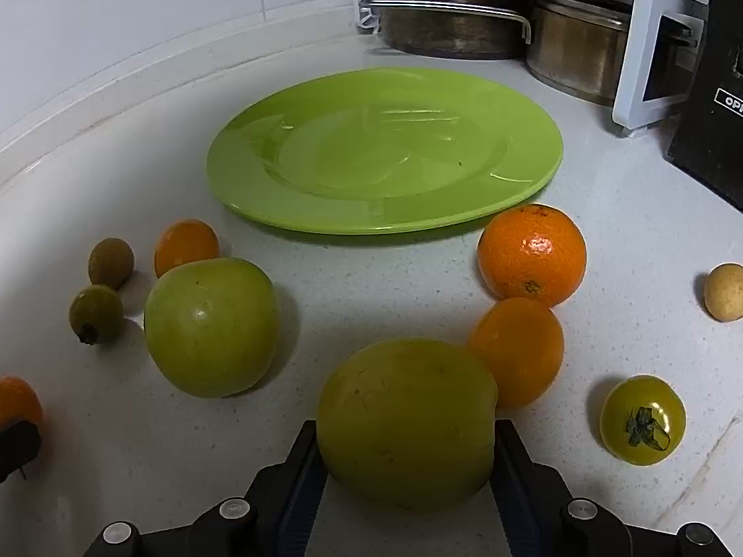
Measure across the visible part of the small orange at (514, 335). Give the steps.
Actual size ~ 3.3 cm
Opposite edges: (497, 303), (544, 393)
Size in pixels = sqrt((544 - 497)**2 + (393 - 303)**2) = 102 px
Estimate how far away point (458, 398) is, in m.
0.090
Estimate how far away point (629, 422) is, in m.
0.110
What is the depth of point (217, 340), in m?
0.115
